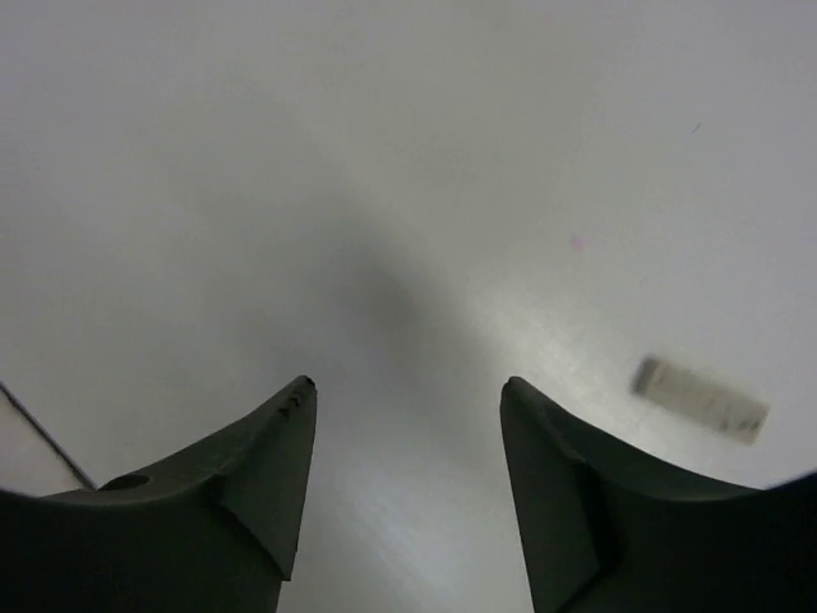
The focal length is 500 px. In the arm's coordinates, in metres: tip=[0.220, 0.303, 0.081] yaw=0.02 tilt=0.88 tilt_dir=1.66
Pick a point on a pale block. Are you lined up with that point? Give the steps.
Pale block: pixel (700, 397)
Spot straight below the gripper: (426, 365)
Error right in the picture ≈ 0.126 m
Error up in the picture ≈ -0.015 m
Picture right, in the arm's axes = (cos(yaw), sin(yaw)) = (cos(0.02), sin(0.02)) = (1.000, 0.020)
Picture up, in the arm's axes = (-sin(yaw), cos(yaw)) = (-0.020, 1.000)
Move = error right * picture right + error up * picture up = 0.126 * (1.000, 0.020) + (-0.015) * (-0.020, 1.000) = (0.126, -0.012) m
Target = tip + move = (0.220, 0.303) + (0.126, -0.012) = (0.346, 0.291) m
Length of the move = sqrt(0.126^2 + (-0.012)^2) = 0.127 m
Lined up (within 0.02 m)? 0.127 >= 0.02, so no
